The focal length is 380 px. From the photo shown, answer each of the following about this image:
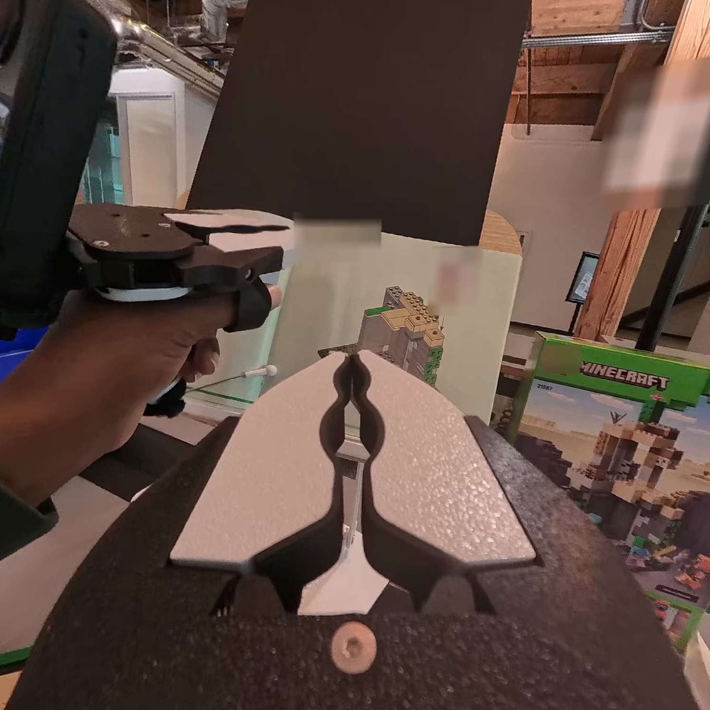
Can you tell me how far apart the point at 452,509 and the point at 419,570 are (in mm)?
13

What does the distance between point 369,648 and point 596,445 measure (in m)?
0.365

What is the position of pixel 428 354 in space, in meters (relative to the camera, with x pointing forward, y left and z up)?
(0.314, -0.061, -0.003)

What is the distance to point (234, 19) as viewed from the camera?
404.4cm

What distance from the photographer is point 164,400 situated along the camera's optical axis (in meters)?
0.237

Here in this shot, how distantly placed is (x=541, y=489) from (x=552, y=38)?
462.9cm

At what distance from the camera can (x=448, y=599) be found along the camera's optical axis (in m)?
0.055

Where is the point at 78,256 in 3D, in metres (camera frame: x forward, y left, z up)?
(0.158, 0.112, 0.038)

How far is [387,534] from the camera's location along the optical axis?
0.219 ft

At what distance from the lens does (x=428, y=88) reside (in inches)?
14.52

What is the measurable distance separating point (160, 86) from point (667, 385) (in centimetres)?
598.0

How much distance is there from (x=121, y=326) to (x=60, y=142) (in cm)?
7.5

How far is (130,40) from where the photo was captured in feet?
12.022

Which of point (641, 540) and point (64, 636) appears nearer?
point (64, 636)

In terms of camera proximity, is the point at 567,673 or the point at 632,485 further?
the point at 632,485

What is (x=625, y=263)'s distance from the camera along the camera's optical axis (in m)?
2.128

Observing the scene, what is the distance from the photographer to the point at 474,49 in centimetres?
37.1

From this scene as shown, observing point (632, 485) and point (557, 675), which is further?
point (632, 485)

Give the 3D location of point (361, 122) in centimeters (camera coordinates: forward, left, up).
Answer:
(37.2, -0.7, 21.1)

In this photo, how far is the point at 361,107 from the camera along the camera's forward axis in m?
0.376

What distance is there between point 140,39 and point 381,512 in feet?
16.147
